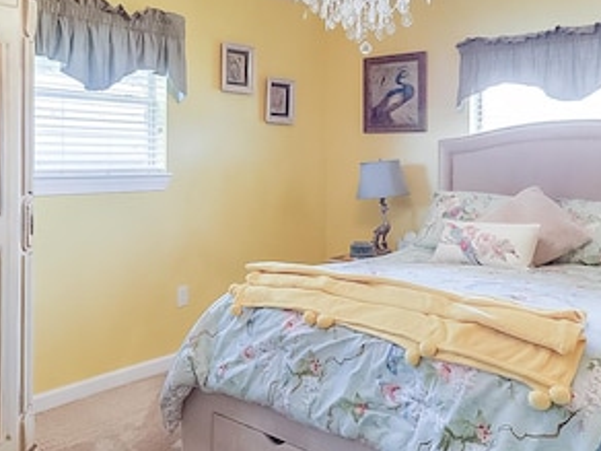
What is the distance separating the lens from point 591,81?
3.28 metres

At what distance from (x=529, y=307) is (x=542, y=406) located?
1.05ft

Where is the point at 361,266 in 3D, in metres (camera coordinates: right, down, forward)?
(0.27, 0.17, 2.76)

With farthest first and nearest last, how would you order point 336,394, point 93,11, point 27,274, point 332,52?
1. point 332,52
2. point 93,11
3. point 27,274
4. point 336,394

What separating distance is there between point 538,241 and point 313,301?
1.30 meters

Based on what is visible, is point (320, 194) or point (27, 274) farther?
point (320, 194)

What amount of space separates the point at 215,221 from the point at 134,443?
1.47m

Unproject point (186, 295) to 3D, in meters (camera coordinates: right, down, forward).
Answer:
(-0.69, 0.41, 3.65)

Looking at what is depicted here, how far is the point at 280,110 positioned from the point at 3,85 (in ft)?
7.24

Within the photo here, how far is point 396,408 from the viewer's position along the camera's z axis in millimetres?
1715

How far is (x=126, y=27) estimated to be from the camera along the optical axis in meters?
3.09

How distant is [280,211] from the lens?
13.7 ft

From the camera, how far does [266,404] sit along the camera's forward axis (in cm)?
201

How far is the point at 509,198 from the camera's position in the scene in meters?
3.15

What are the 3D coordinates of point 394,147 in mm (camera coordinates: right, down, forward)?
(636, -546, 4112)

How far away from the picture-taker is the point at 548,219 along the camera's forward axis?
2897 millimetres

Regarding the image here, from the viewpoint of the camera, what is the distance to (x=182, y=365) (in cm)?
226

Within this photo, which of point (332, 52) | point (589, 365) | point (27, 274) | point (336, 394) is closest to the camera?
point (589, 365)

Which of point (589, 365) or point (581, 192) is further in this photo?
point (581, 192)

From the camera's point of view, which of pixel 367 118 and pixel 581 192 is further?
pixel 367 118

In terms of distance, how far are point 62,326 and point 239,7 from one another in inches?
85.7

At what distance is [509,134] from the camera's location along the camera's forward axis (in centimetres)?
350

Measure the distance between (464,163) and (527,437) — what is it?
2.40 meters
